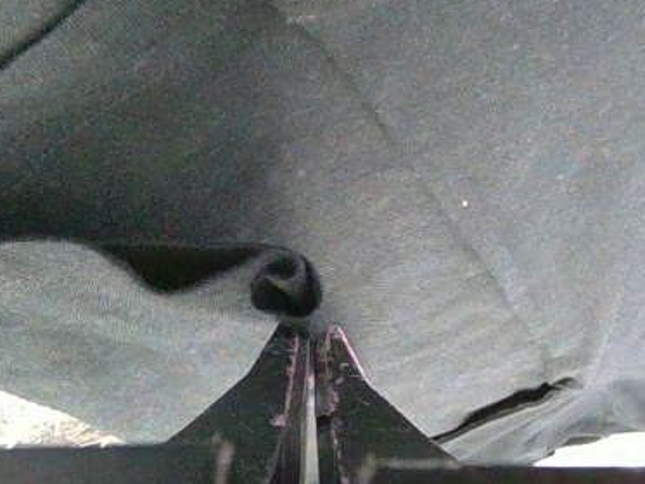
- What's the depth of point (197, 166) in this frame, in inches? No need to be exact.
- 6 inches
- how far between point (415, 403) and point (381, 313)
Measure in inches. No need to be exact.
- 5 inches
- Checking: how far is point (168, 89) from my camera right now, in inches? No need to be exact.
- 5 inches
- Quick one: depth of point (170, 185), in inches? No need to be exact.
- 6 inches
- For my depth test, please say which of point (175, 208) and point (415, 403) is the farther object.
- point (415, 403)
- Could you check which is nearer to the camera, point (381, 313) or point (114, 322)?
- point (114, 322)
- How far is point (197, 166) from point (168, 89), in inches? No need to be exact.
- 1 inch
